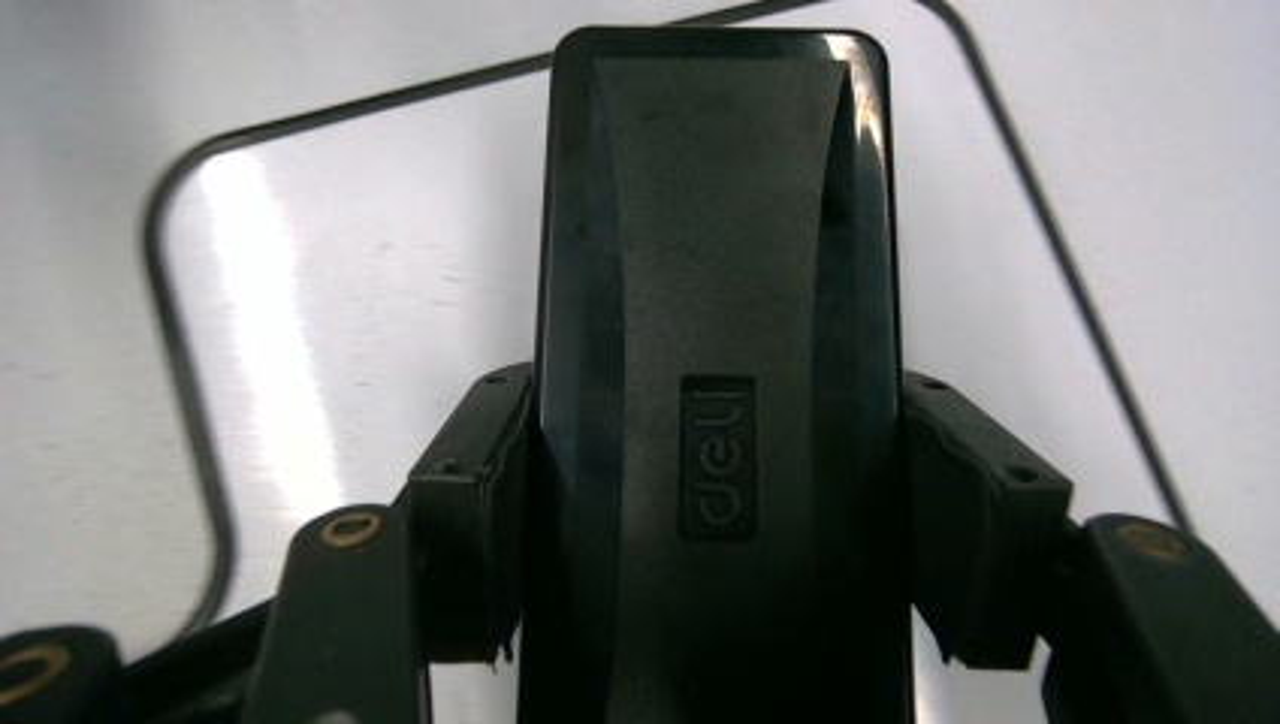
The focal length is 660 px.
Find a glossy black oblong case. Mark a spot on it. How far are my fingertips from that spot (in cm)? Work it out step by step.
Where the fingertips would meet: pixel (690, 400), depth ~ 11.2 cm
Glossy black oblong case: pixel (716, 508), depth ~ 7.4 cm
Ahead = object depth - fingertip depth = 7.4 - 11.2 = -3.8 cm
Right of the fingertips ~ 0.0 cm
Down from the fingertips ~ 1.0 cm
Total distance = sqrt(ahead**2 + right**2 + down**2) = sqrt((-3.8)**2 + 0.0**2 + 1.0**2) = 3.9 cm
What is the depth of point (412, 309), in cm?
11.5
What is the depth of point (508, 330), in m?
0.12
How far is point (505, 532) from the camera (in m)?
0.07
